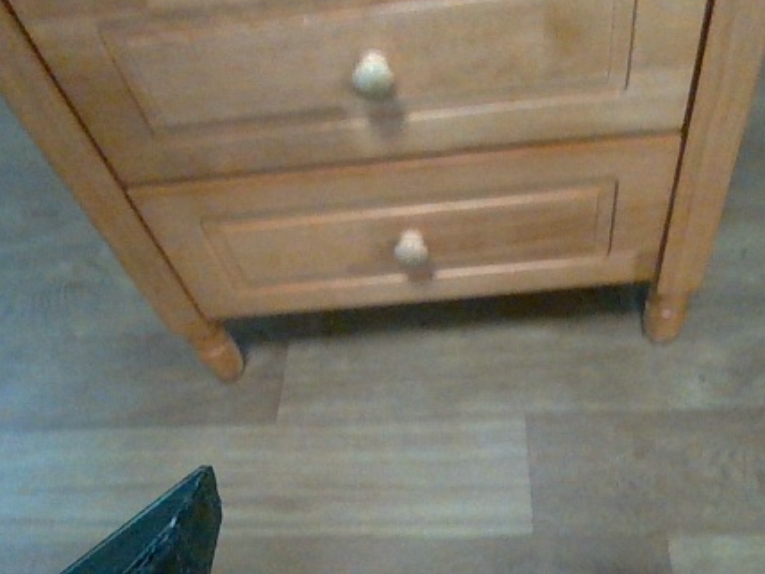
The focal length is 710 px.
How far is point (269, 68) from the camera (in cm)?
40.4
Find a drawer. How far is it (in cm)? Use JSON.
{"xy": [531, 22], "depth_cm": 38.5}
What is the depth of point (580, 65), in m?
0.41
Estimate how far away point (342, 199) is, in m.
0.49
